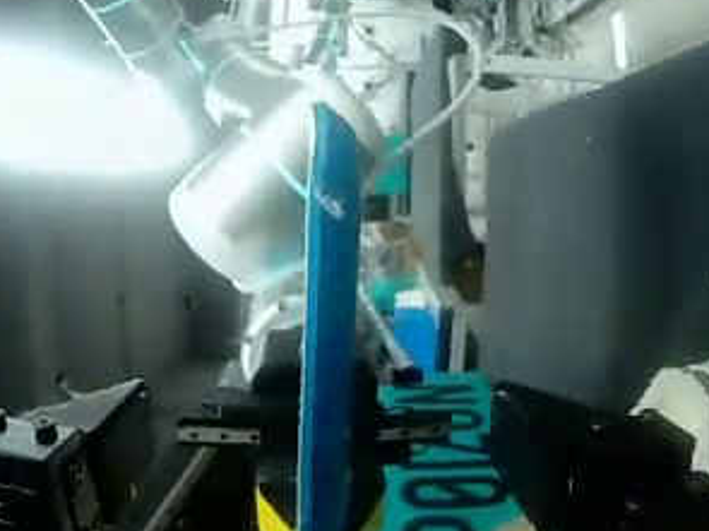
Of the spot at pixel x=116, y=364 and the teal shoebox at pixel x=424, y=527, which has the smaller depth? The closer one is the teal shoebox at pixel x=424, y=527.
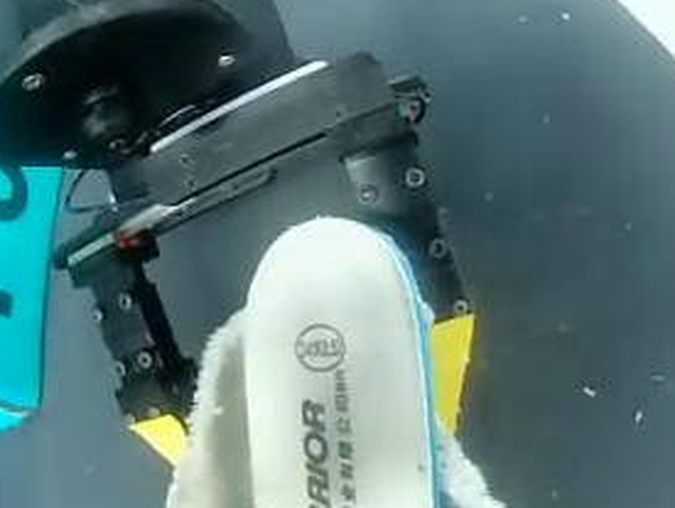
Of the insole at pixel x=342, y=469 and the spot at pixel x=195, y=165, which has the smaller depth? The closer one is the insole at pixel x=342, y=469.
